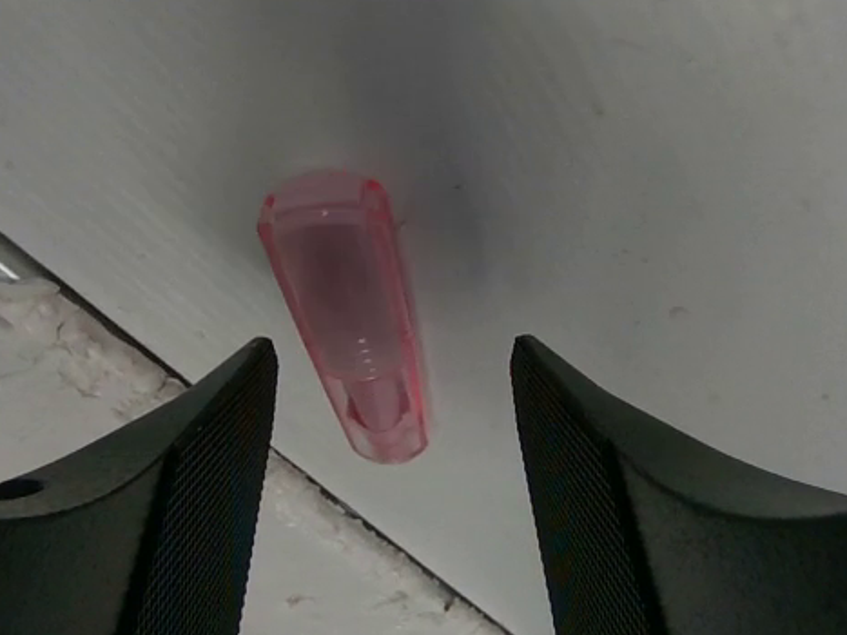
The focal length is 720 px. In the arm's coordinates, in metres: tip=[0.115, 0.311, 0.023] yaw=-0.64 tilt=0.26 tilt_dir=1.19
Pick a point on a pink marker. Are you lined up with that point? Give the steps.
Pink marker: at (347, 316)
Going straight down, the gripper lands at: (396, 309)
Gap right in the image ~ -0.010 m
Gap up in the image ~ -0.001 m
Image right, in the arm's axes = (cos(yaw), sin(yaw)) = (cos(-0.64), sin(-0.64)) = (0.802, -0.597)
Image up, in the arm's axes = (-sin(yaw), cos(yaw)) = (0.597, 0.802)
Move = gap right * image right + gap up * image up = -0.010 * (0.802, -0.597) + (-0.001) * (0.597, 0.802) = (-0.009, 0.005) m
Target = tip + move = (0.115, 0.311) + (-0.009, 0.005) = (0.106, 0.316) m
Distance to move = sqrt((-0.009)**2 + 0.005**2) = 0.010 m
Lined up (within 0.02 m)? 0.010 < 0.02, so yes
